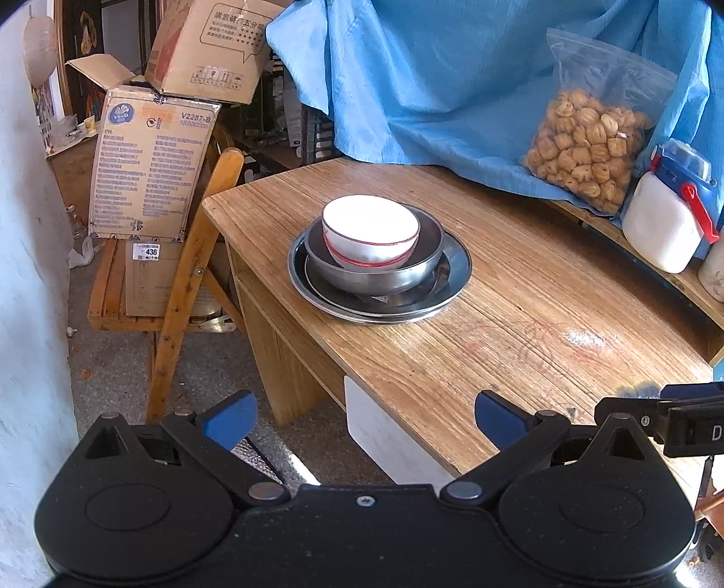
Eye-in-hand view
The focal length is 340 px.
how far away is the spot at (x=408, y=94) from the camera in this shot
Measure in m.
around 0.497 meters

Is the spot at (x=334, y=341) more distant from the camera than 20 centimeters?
yes

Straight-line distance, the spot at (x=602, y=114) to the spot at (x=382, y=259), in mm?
around 359 millimeters

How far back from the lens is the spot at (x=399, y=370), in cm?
around 26.6 centimeters

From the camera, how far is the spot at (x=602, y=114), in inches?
around 11.7 inches

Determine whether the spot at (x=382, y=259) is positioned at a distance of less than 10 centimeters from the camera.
no

